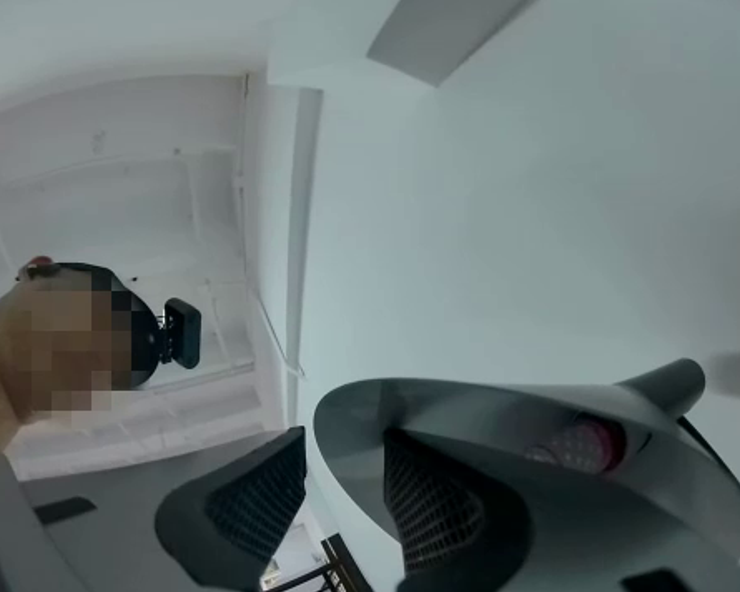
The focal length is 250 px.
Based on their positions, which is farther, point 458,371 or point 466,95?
point 458,371

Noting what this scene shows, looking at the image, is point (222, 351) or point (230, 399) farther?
point (230, 399)

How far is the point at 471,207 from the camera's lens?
0.342 metres

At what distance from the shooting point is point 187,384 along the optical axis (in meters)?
2.323

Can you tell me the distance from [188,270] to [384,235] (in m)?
1.738

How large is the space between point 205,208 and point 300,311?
109.4 centimetres

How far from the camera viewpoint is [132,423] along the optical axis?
214.5 centimetres

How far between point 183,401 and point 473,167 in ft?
11.816

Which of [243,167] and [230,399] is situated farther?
[230,399]

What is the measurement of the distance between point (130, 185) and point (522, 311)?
6.391 feet

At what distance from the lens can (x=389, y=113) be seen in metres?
0.429

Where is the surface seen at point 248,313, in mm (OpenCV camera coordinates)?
(-1128, 160, 2171)

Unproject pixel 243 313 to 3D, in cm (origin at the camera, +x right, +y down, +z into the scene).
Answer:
(-117.4, 16.0, 215.9)

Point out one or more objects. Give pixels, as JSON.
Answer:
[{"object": "bulb", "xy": [572, 449]}]

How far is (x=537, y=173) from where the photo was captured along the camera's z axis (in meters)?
0.256

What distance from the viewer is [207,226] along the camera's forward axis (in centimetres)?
150.1

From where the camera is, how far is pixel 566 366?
262 millimetres

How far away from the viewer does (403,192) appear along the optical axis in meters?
0.448
